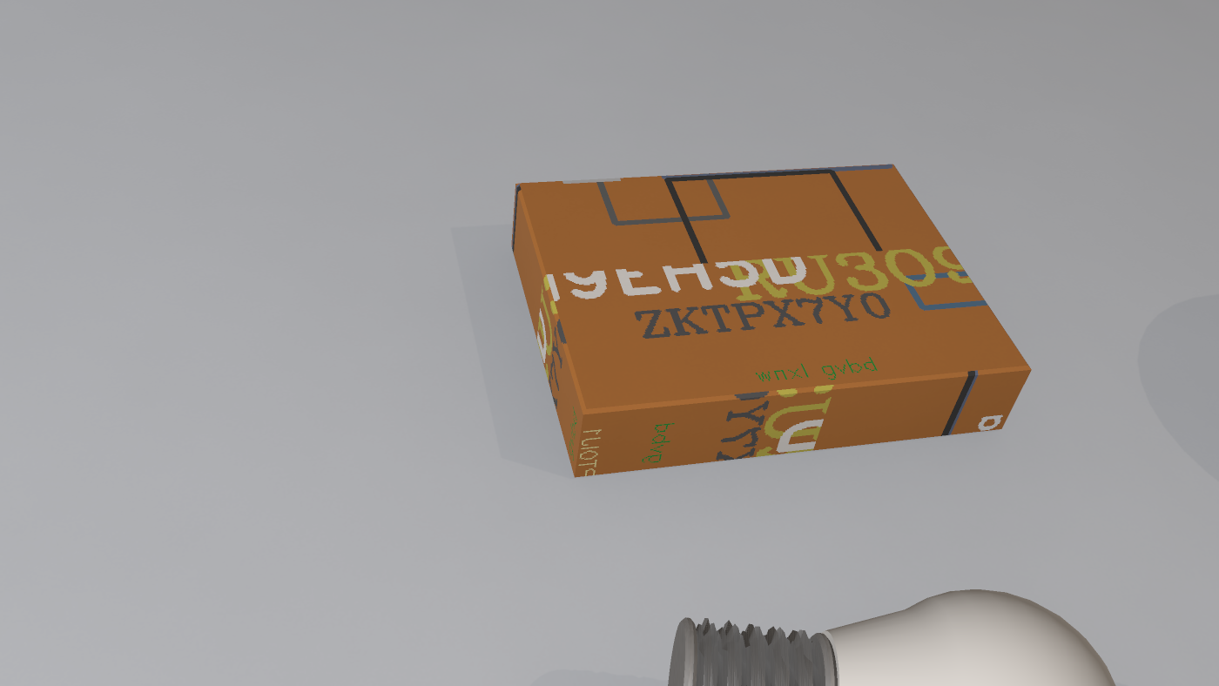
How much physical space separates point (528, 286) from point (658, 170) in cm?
7.7

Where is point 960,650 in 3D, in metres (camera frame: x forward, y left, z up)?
(0.196, -0.058, -0.051)

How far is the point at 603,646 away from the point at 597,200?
0.396 feet

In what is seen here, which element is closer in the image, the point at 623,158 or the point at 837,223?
the point at 837,223

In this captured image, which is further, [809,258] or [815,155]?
[815,155]

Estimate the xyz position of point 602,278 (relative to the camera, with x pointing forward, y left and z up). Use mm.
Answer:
(287, 2, 16)

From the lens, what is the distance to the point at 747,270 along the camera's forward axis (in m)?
0.295

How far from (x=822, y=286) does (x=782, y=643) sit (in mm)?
112

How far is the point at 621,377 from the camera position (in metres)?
0.263

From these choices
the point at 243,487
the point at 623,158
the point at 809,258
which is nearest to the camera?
the point at 243,487

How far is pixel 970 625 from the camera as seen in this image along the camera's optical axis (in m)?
0.199

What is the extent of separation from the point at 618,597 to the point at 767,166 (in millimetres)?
169

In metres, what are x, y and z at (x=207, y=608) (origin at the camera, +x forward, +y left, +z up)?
(0.236, 0.080, -0.053)

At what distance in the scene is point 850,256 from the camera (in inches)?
11.97

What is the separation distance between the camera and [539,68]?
0.397m

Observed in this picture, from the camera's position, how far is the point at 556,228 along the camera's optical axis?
299mm

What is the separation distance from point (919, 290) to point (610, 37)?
171mm

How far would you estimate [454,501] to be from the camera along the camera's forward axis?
0.859 feet

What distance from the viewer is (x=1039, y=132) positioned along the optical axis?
402 mm

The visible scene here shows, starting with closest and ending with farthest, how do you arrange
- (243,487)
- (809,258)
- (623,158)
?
(243,487), (809,258), (623,158)

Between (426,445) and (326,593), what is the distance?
4.4 centimetres

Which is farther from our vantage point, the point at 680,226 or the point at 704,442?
the point at 680,226

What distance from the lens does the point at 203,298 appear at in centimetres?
30.0
